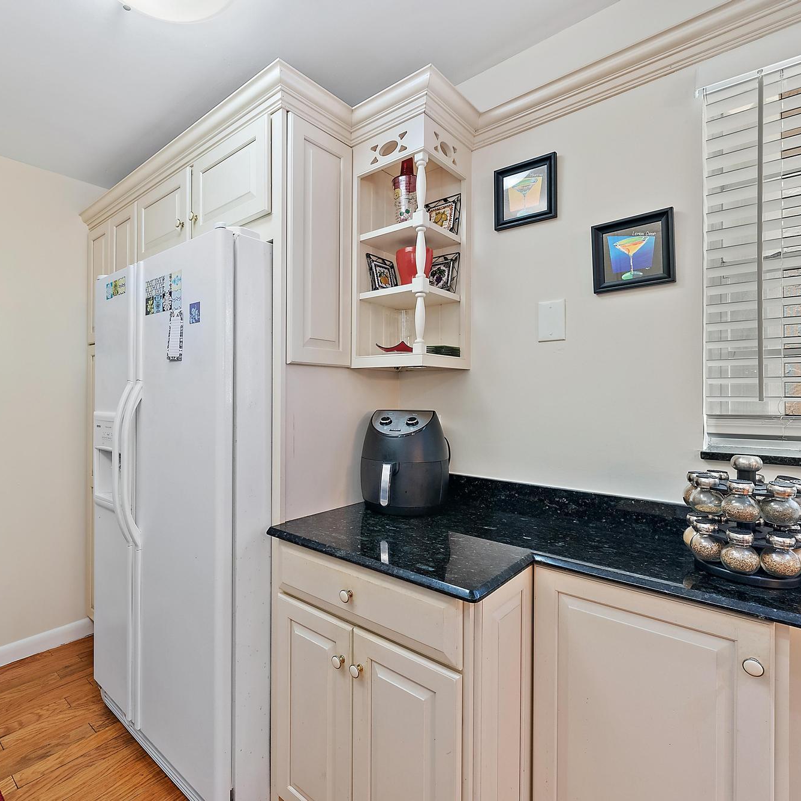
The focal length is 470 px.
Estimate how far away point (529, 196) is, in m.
1.454
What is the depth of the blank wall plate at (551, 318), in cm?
142.1
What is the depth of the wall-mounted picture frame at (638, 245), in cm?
127.0
